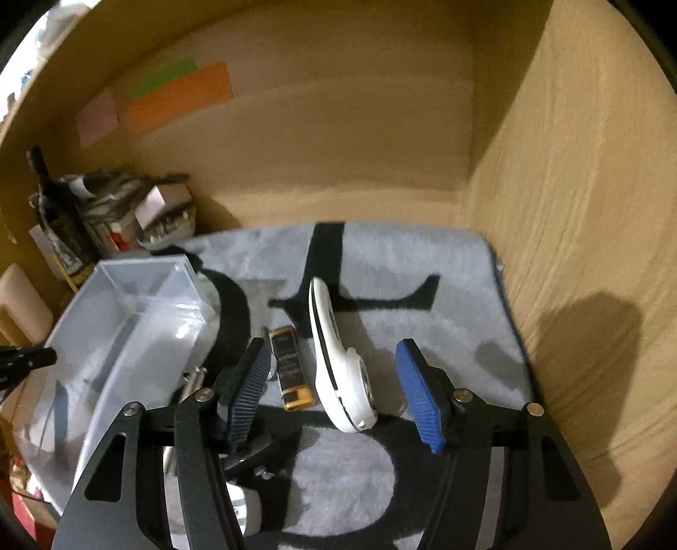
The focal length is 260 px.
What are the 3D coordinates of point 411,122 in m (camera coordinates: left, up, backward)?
(-0.102, 0.202, -0.279)

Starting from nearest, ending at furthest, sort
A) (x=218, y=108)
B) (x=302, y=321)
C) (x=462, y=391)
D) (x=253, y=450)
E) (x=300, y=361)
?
(x=462, y=391) → (x=253, y=450) → (x=300, y=361) → (x=302, y=321) → (x=218, y=108)

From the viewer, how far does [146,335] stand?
243 mm

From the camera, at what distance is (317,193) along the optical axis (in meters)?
0.367

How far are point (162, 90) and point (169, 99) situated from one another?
23 millimetres

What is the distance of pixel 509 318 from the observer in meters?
0.208

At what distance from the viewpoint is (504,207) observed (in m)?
0.222

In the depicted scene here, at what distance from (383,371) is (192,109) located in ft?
1.362

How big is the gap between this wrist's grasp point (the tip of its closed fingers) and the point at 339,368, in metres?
0.040

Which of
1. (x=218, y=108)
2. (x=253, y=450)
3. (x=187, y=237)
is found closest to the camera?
(x=253, y=450)

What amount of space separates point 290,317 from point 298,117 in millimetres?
254

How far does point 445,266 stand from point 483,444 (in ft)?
0.777

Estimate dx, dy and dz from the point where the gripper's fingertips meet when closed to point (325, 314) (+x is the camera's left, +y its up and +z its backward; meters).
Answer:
(0.006, 0.009, -0.082)

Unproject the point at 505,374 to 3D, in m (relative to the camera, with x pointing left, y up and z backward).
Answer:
(-0.142, -0.077, -0.168)

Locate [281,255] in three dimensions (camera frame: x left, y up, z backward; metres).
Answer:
(0.062, 0.031, -0.319)

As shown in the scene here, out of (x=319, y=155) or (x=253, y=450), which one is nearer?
(x=253, y=450)

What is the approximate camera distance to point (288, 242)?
1.097 ft

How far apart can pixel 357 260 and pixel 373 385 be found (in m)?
0.149

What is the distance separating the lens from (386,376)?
0.194 metres

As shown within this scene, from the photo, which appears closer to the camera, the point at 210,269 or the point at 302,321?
the point at 302,321

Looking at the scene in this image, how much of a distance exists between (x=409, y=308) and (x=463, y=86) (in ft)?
0.939

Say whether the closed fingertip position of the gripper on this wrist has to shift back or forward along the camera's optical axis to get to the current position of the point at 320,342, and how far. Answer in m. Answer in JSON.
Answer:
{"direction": "forward", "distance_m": 0.062}

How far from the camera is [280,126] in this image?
30.4 cm

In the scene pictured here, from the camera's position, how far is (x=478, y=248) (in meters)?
0.251

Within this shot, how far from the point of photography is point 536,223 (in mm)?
166

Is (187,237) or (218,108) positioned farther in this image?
(187,237)

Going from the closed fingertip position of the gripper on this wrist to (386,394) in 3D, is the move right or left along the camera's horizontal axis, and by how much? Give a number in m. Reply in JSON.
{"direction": "right", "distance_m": 0.040}
